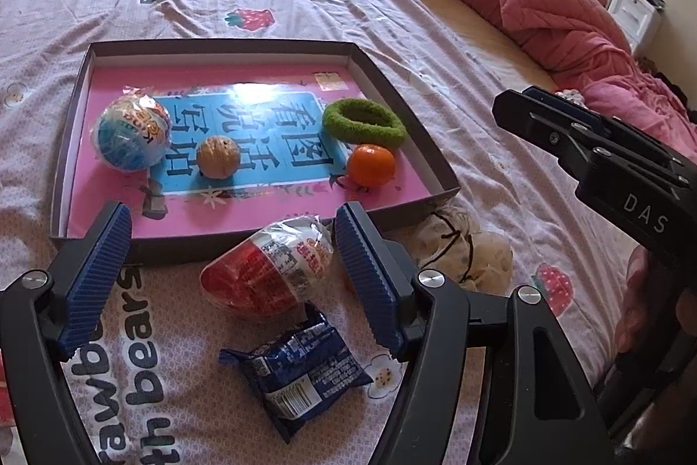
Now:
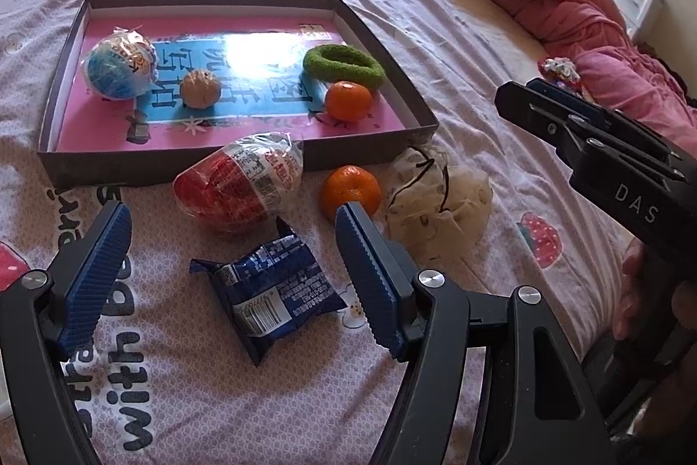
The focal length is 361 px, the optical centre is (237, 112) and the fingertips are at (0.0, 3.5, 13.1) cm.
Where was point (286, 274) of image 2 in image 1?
[317, 361]
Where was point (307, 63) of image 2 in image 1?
[328, 122]
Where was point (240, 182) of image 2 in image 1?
[272, 277]
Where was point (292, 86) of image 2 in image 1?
[312, 146]
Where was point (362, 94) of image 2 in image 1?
[386, 159]
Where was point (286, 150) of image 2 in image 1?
[317, 238]
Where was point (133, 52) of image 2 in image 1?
[147, 121]
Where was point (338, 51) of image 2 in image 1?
[357, 106]
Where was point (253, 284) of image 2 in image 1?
[285, 374]
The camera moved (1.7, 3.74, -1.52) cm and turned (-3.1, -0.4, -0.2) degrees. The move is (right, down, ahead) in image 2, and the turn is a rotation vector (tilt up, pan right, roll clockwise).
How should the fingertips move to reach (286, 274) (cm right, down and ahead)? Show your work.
In image 1: (317, 361)
Lens distortion: too large to triangulate
Depth ≈ 17.6 cm
Right of the camera ≈ 2.6 cm
Down from the camera ≈ 8.6 cm
From the fingertips = (right, down, depth) - fingertips = (2.6, 8.6, 17.6) - (0.0, 3.5, 13.1) = (2.6, 5.1, 4.5) cm
Between the fingers? no
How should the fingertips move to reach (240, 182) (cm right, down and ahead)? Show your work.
In image 1: (272, 277)
Lens distortion: too large to triangulate
Depth ≈ 18.9 cm
Right of the camera = (x - centre x) * depth / focal length = (240 - 237) * 18.9 / 361 = 0.2 cm
Down from the camera = (y - centre y) * depth / focal length = (182 - 112) * 18.9 / 361 = 3.7 cm
From the fingertips = (right, down, depth) - fingertips = (0.2, 3.7, 18.9) - (0.0, 3.5, 13.1) = (0.2, 0.2, 5.8) cm
Between the fingers? no
